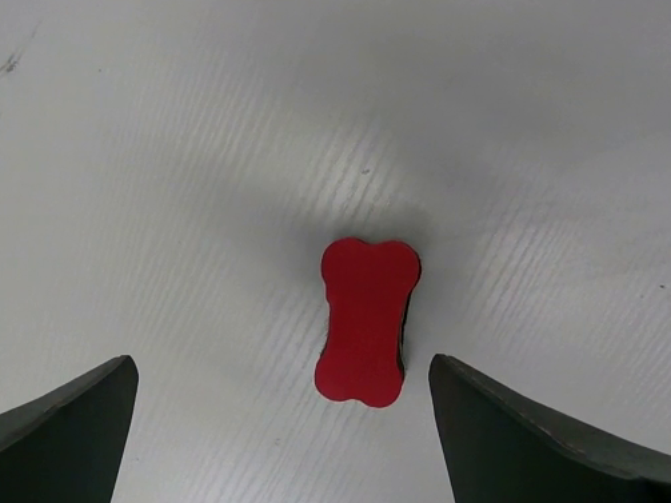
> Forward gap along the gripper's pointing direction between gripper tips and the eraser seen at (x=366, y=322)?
5.1 centimetres
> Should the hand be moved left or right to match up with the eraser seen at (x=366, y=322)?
right
